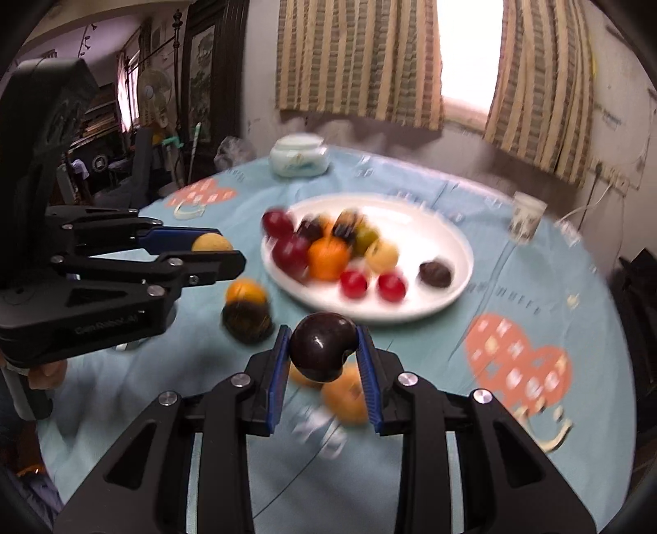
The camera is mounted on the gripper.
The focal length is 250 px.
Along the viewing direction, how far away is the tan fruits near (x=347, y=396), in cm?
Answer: 15.6 centimeters.
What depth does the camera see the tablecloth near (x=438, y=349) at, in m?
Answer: 0.211 meters.
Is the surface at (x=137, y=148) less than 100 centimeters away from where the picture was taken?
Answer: Nope.
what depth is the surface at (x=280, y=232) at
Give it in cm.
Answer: 27.5 centimeters.
